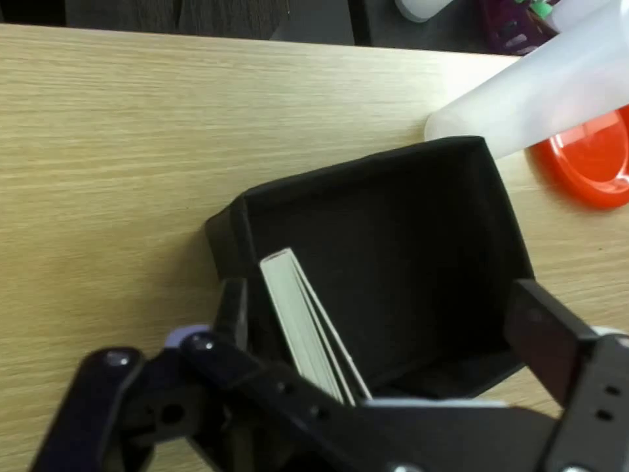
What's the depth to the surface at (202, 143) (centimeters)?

About 28.2 centimeters from the camera.

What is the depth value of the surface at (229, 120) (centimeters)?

Depth: 29.2 centimeters.

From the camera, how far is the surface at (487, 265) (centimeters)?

It's roughly 31.1 centimeters from the lens.

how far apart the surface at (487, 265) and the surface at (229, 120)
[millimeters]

Around 185 millimeters, point to point.

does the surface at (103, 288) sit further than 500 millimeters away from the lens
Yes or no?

no

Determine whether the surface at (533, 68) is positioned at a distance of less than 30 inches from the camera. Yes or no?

yes

